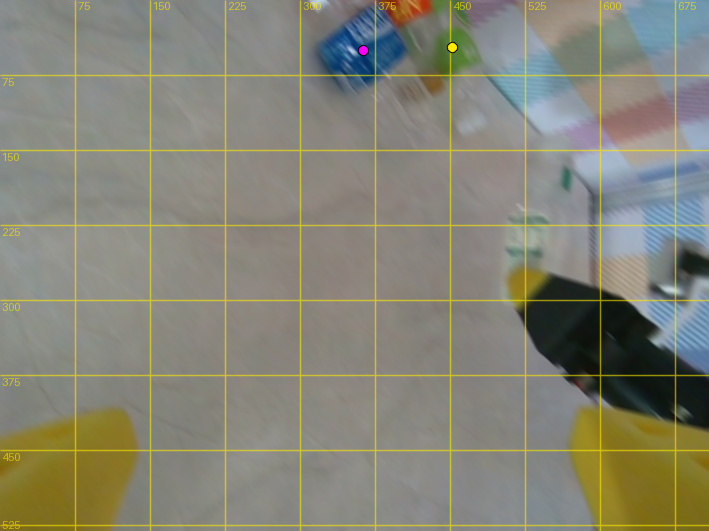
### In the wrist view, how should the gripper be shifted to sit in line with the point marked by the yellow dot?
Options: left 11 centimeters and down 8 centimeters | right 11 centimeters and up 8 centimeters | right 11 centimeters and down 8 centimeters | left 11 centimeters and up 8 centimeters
right 11 centimeters and up 8 centimeters

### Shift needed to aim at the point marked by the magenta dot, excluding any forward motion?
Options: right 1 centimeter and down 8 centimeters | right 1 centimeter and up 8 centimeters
right 1 centimeter and up 8 centimeters

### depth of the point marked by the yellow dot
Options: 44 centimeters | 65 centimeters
44 centimeters

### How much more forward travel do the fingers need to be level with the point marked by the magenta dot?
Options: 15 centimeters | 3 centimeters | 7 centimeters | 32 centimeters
32 centimeters

